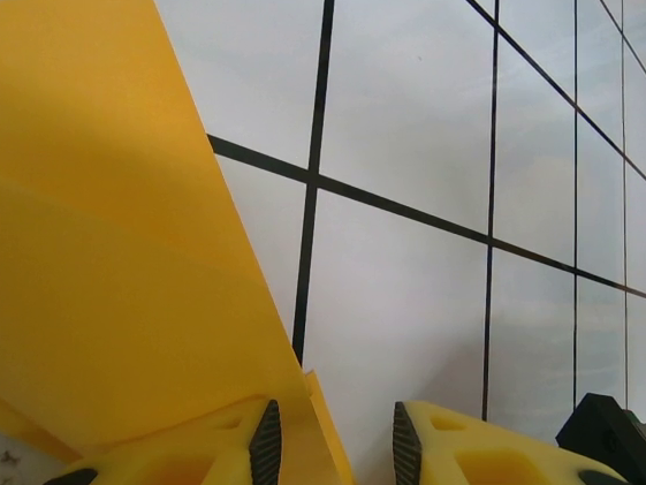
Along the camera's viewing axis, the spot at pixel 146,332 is 8.2 centimeters out.
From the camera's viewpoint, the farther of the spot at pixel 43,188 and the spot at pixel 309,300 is the spot at pixel 309,300.
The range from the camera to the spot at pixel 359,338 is 13.5 centimeters.
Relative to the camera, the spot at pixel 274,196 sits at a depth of 11.8 centimeters.
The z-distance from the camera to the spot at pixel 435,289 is 16.3 centimeters.
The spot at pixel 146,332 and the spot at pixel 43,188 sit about 3.0 centimeters from each other.
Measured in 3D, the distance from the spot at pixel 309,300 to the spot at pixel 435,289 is 6.0 centimeters.
